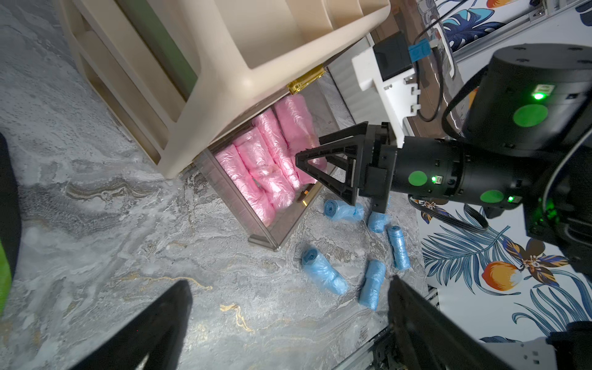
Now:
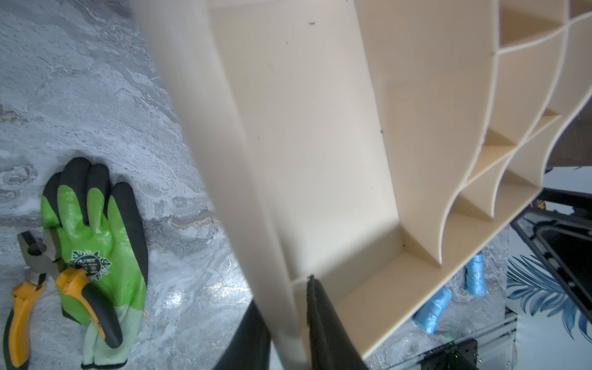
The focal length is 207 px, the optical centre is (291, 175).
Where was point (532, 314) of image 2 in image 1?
[446, 284]
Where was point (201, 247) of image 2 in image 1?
[111, 225]
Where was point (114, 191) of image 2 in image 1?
out of view
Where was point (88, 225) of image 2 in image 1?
out of view
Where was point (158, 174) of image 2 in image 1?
[51, 130]
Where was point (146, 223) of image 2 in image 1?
[24, 189]
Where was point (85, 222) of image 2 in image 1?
out of view
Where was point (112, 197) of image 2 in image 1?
out of view
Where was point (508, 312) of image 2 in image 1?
[430, 288]
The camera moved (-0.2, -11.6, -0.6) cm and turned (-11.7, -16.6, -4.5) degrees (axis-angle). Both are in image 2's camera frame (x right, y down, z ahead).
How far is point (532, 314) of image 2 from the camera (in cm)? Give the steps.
Same point in image 1: (446, 284)
Lens distortion: small, but non-square pixels can throw off triangulation
Depth ≈ 61.9 cm
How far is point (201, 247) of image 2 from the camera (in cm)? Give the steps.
Same point in image 1: (111, 225)
Lens distortion: small
With the camera's turn undone = (111, 225) rotated by (11.7, 16.6, 4.5) degrees = (198, 167)
Parallax in y = 167 - 247 = -80 px
Pixels from centre = 167 - 175 = -8 px
Depth = (focal length · move down - pixels from centre · move ahead) / parallax = (207 · (-11.6) - (-8) · (-0.6)) / (-80) = (-2401.2 - 4.8) / (-80) = -2406 / (-80) = 30.1 cm
